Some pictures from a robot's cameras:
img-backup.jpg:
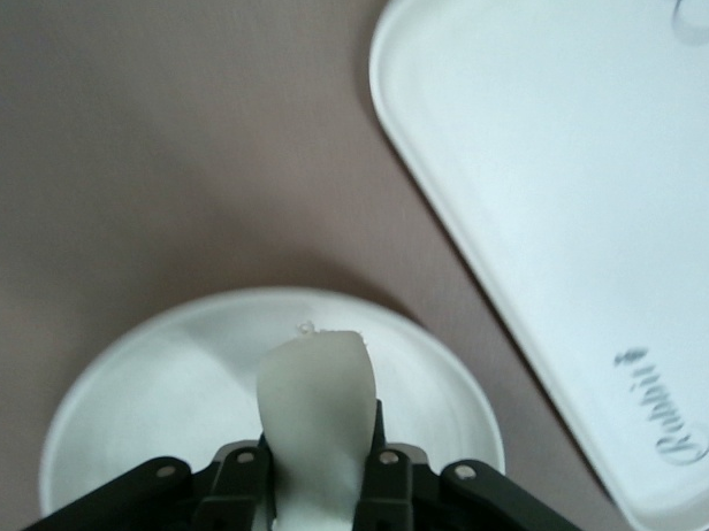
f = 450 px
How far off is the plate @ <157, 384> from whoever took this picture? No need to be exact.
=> About 18 cm.
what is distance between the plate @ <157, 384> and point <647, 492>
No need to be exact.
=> About 26 cm.
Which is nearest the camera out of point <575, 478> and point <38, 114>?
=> Point <38, 114>.
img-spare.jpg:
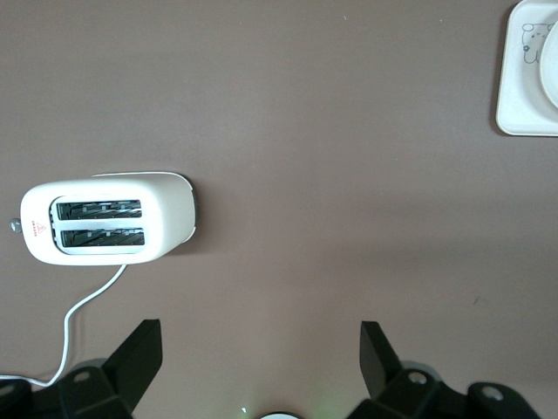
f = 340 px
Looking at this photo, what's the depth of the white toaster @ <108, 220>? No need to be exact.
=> About 52 cm.
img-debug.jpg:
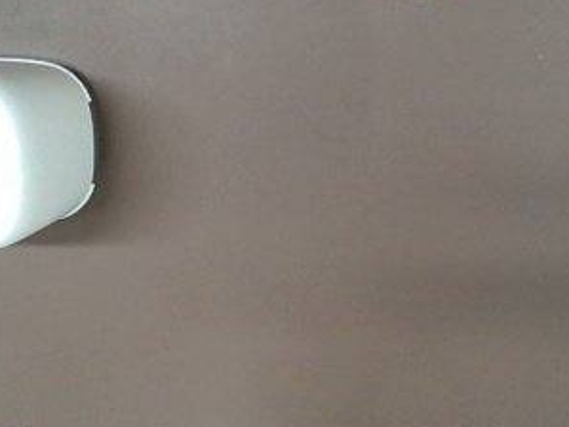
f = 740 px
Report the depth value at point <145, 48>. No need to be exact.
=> About 63 cm.
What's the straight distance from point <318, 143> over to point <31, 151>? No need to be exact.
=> About 24 cm.
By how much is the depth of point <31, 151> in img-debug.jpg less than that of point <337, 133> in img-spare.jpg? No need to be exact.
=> 11 cm.
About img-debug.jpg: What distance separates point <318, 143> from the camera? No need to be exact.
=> About 63 cm.
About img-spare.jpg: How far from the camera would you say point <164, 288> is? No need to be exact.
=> About 68 cm.
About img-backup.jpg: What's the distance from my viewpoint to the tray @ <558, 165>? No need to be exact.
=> About 19 cm.
